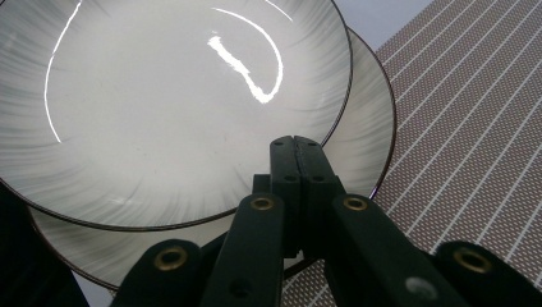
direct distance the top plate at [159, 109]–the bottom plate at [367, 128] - 12.9 centimetres
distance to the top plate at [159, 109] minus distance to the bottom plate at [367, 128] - 5.4 centimetres
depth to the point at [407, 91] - 18.2 centimetres
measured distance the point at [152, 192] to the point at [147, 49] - 12.0 centimetres
